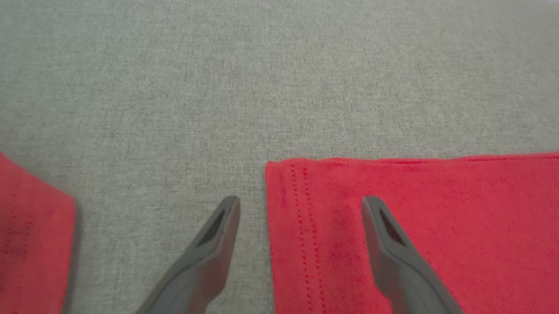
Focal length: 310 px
Please tell me the depth of the point at [12, 244] as seen from the camera. Give it in centimeters. Digits only.
9.6

I need to know: is the point at [288, 93] over 40 centimetres from the camera? Reply YES or NO.
NO

Camera distance of the point at [25, 193] in centimeters? Digits only.
10.5

Need the farther of the point at [145, 198] and the point at [485, 93] from the camera.
point at [485, 93]

How much distance separates the camera from the point at [40, 187] in centimeters? Digits only.
11.0

Find the distance between the point at [287, 153] and the point at [145, 198]. Give it in centimeters. Digits only.
6.1

does the point at [287, 153] sit further than 25 centimetres away from the lens
Reply YES or NO.
NO

